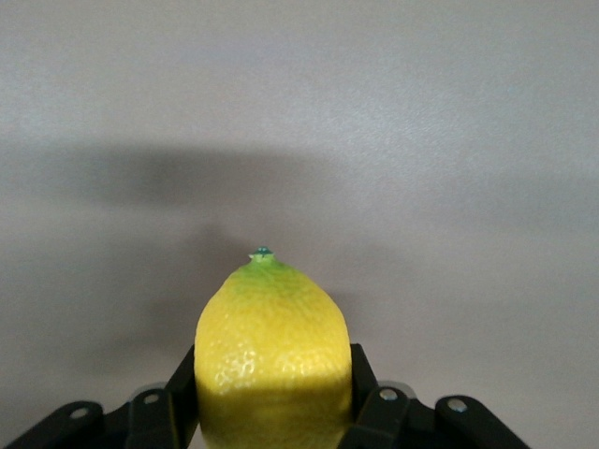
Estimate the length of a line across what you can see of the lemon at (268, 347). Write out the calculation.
True size: about 5.4 cm
Edge pixels: (195, 347), (349, 347)
Size in pixels = 349 - 195 = 154 px
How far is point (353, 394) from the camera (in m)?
0.13
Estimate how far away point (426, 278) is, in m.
0.21
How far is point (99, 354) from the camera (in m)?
0.21
